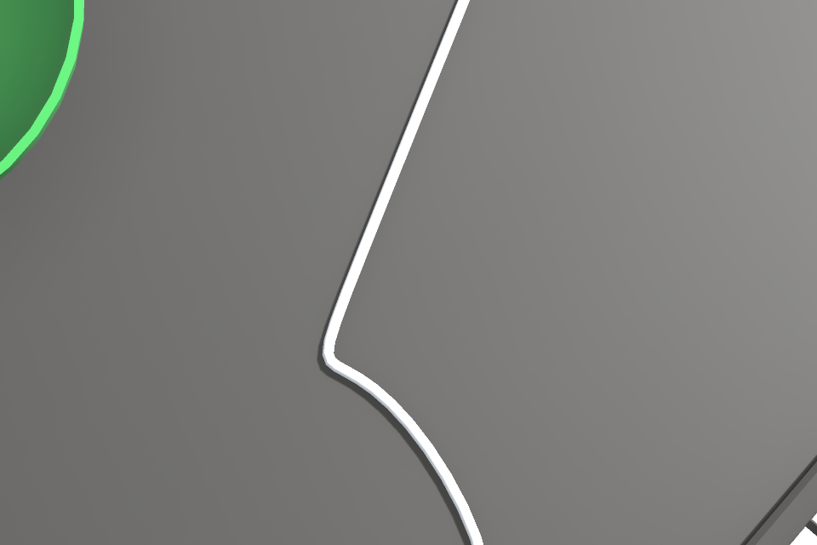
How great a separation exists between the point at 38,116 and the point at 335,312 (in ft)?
0.356

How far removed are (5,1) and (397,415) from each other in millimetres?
182

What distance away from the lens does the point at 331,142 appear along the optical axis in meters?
0.669

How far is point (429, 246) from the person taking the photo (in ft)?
2.172

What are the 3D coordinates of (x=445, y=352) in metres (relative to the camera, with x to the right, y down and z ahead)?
(0.011, 0.025, 0.655)

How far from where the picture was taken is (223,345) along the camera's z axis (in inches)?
25.82

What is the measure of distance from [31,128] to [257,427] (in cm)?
11.4

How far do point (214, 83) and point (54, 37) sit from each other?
53mm

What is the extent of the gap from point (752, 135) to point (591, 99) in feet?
0.172

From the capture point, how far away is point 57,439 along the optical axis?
2.133 ft

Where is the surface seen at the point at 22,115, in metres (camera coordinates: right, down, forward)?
(-0.119, -0.049, 0.653)

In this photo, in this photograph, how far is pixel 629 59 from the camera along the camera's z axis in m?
0.675

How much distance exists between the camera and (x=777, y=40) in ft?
2.217

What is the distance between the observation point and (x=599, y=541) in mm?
643

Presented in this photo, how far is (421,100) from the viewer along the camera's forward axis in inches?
26.31

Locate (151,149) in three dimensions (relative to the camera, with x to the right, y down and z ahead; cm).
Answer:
(-8.1, -3.9, 66.9)

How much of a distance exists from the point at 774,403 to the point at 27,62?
25.5 centimetres

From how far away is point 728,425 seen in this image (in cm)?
65.0
